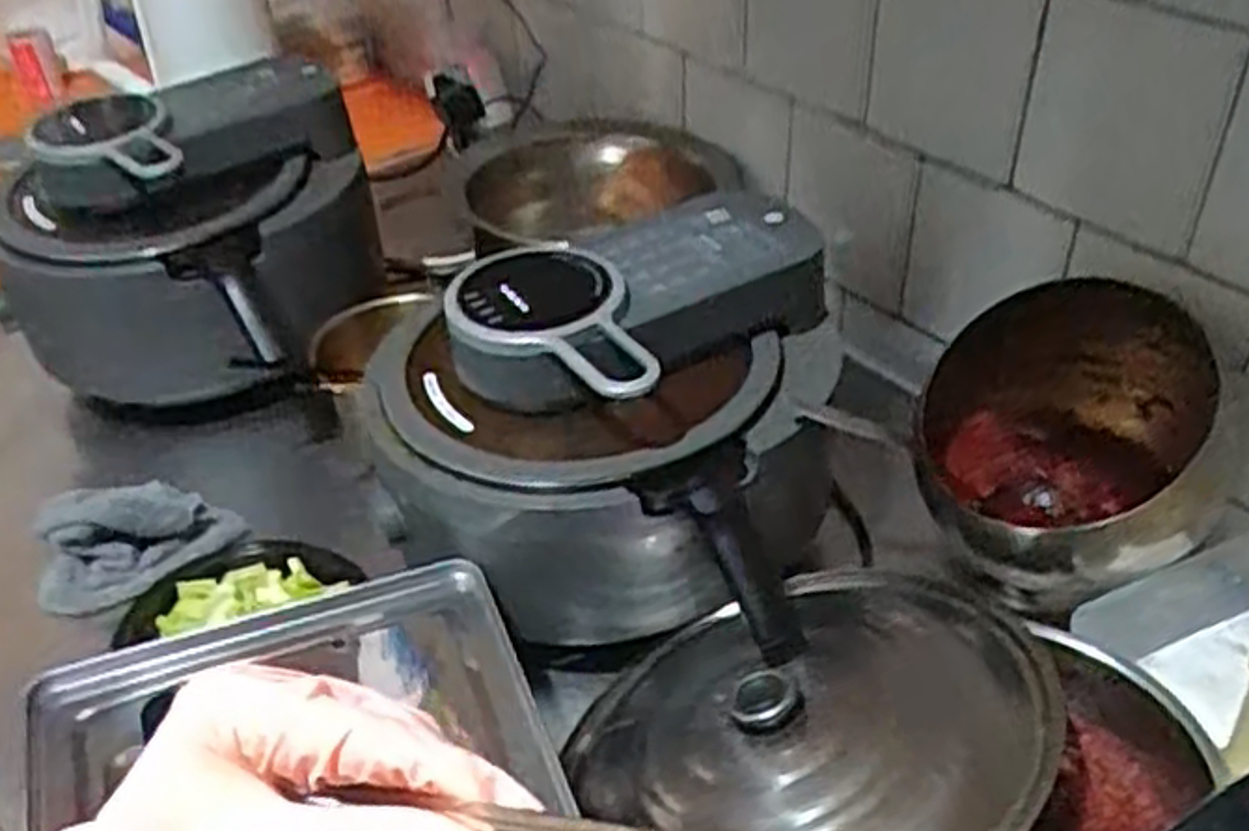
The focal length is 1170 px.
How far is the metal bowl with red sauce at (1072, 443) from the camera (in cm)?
80.3
